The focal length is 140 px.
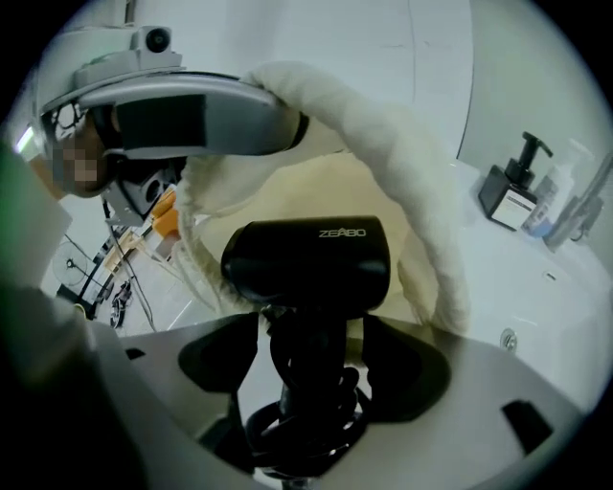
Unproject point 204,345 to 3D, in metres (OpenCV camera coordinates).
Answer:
(-0.052, 0.050, 0.053)

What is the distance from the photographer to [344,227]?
91mm

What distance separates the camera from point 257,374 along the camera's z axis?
0.334ft

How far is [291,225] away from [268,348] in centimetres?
11.4

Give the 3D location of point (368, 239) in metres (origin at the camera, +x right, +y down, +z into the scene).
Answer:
(0.035, -0.003, 0.084)

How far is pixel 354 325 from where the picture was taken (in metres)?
0.10

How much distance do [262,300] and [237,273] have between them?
0.03 metres

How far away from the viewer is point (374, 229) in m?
0.09

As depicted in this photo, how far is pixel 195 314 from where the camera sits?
0.12 metres

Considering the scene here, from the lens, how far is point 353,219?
94mm

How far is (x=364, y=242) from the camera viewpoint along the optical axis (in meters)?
0.08

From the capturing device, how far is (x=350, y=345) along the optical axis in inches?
3.92

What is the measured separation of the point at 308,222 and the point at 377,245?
46 mm

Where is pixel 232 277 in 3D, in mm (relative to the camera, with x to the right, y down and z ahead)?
(-57, 24, 97)

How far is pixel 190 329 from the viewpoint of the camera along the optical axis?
0.06 metres
